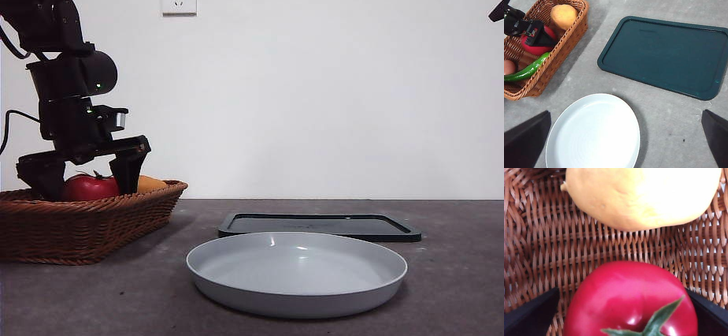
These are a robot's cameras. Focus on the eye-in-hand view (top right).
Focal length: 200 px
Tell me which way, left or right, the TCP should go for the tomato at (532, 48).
Left
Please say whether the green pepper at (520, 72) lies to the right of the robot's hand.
Nope
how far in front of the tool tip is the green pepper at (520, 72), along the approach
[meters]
Roughly 0.351 m
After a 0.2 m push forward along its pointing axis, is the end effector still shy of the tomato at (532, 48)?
Yep
